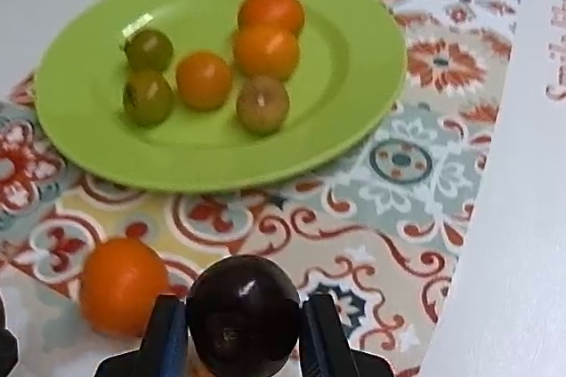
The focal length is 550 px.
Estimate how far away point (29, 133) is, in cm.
31.3
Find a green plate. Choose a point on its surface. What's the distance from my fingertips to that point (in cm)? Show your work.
Where the fingertips would meet: pixel (248, 313), depth ≈ 12.9 cm
Green plate: pixel (346, 82), depth ≈ 29.8 cm
Forward = object depth − fingertip depth = 29.8 − 12.9 = 16.9 cm
Right of the fingertips ≈ 5.6 cm
Down from the fingertips ≈ -8.1 cm
Straight-line distance = √(forward² + right² + down²) = √(16.9² + 5.6² + (-8.1)²) = 19.6 cm
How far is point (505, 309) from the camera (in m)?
0.210
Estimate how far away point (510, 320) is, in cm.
20.6
